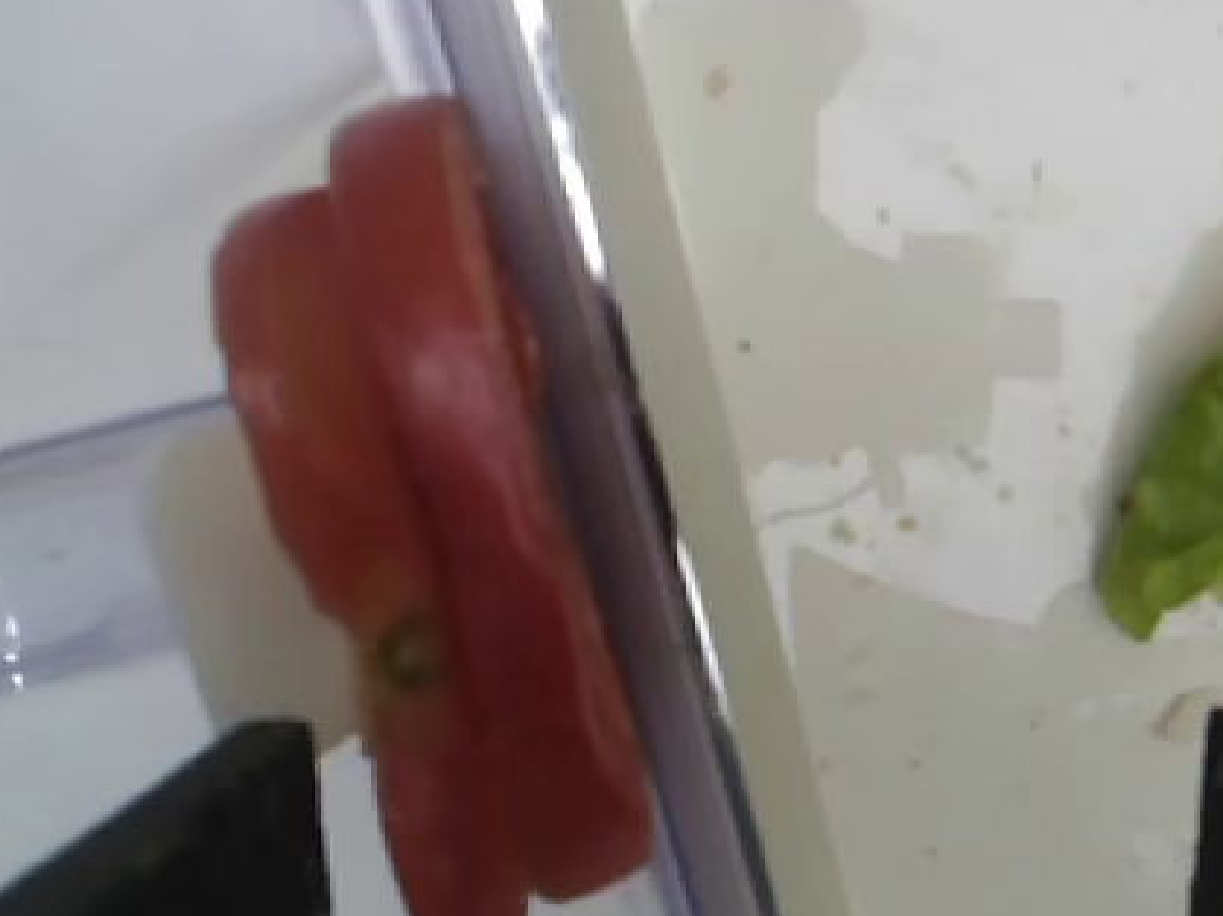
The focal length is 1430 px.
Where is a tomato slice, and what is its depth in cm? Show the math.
Position in the image: (331, 468)
Edge pixels: (316, 602), (436, 565)
Span in pixels = √((436 - 316)² + (602 - 565)²) = 126 px
Real span ≈ 1.4 cm
Depth = focal length · real span / span in pixels = 1430 · 1.4 / 126 = 15.9 cm
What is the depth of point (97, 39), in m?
0.188
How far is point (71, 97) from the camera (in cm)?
19.0
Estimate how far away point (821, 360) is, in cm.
20.1
